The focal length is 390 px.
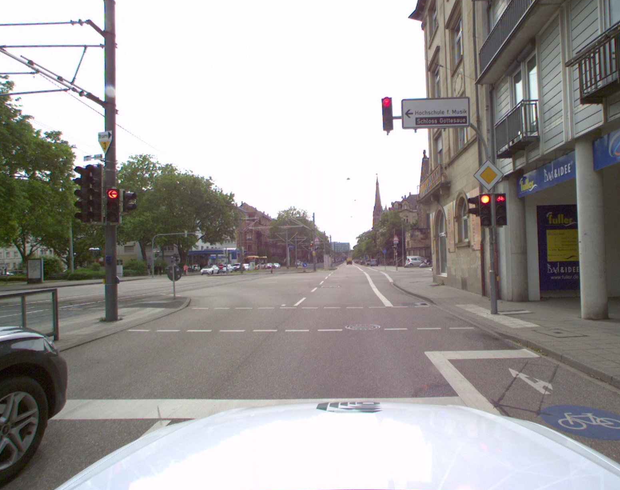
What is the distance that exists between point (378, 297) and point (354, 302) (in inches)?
104

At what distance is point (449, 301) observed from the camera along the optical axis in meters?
12.4

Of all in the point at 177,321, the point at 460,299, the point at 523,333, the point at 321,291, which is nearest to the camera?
the point at 523,333

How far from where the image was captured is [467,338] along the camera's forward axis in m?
6.75

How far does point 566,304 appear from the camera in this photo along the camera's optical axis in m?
10.2

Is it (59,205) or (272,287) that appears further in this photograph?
(59,205)

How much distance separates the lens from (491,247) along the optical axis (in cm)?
1231

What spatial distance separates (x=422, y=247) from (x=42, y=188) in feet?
185

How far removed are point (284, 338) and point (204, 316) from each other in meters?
3.86

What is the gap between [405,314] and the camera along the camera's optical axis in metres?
10.1

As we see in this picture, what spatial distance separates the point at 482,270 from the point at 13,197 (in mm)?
34547

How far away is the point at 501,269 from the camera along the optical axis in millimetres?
12049

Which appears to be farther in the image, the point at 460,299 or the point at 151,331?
the point at 460,299

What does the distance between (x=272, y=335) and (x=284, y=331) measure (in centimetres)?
53

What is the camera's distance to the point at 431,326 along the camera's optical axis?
8055 millimetres

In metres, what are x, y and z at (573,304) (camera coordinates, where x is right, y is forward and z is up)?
(7.30, 10.12, -1.64)

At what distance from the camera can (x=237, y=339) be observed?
733 centimetres

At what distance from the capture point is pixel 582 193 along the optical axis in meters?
8.02

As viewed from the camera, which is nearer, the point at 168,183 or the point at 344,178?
the point at 344,178

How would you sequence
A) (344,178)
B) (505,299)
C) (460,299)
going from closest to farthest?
1. (505,299)
2. (460,299)
3. (344,178)

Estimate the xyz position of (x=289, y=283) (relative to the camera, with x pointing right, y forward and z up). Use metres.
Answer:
(-1.31, 26.21, -2.54)

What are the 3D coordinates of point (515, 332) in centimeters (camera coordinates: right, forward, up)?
(386, 692, -161)

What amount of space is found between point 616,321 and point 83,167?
12249mm
